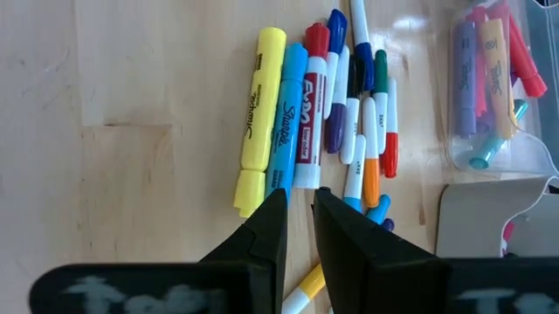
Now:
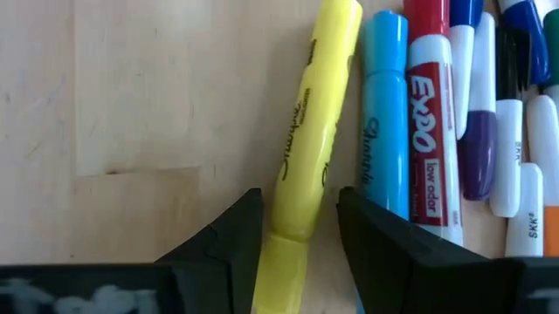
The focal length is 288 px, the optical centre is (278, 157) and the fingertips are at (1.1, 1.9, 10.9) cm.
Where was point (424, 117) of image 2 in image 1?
[305, 103]
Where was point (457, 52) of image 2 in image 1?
[329, 68]
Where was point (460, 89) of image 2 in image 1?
[328, 90]
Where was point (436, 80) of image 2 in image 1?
[314, 83]
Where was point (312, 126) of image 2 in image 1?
[264, 108]
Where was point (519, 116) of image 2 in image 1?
[357, 108]
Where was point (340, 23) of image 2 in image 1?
[276, 45]
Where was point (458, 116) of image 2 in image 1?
[326, 105]
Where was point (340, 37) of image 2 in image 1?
[276, 54]
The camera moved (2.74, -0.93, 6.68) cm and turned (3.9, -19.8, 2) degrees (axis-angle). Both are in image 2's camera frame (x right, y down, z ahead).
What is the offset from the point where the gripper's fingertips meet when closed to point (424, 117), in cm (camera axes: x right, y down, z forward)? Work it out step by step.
Same point in image 1: (305, 103)
Lens distortion: small, but the point shifts too little to triangulate reliably
Depth ≈ 10.9 cm
Right of the camera = (x − centre x) × depth / focal length = (424 − 278) × 10.9 / 288 = 5.5 cm
Down from the camera = (y − centre y) × depth / focal length = (117 − 157) × 10.9 / 288 = -1.5 cm
Offset = (right, down, depth) − fingertips = (5.5, -1.5, 10.9) − (1.1, 1.9, 10.9) = (4.4, -3.4, 0.0) cm
Between the fingers? no
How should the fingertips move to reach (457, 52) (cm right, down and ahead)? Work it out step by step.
Same point in image 1: (329, 68)
Lens distortion: small
With the camera's turn undone = (329, 68) rotated by (-3.9, 19.8, -2) degrees = (437, 75)
Shift in y = 75 − 52 = 23 px
Pixels from centre = 75 − 157 = -82 px
Depth = (focal length × move down − pixels from centre × move ahead) / shift = (288 × (-0.93) − (-82) × 6.68) / 23 = (-267.84 − (-547.76)) / 23 = 279.92 / 23 = 12.2 cm
Right of the camera = (x − centre x) × depth / focal length = (457 − 278) × 12.2 / 288 = 7.6 cm
Down from the camera = (y − centre y) × depth / focal length = (52 − 157) × 12.2 / 288 = -4.4 cm
Offset = (right, down, depth) − fingertips = (7.6, -4.4, 12.2) − (1.1, 1.9, 10.9) = (6.5, -6.3, 1.3) cm
Between the fingers? no
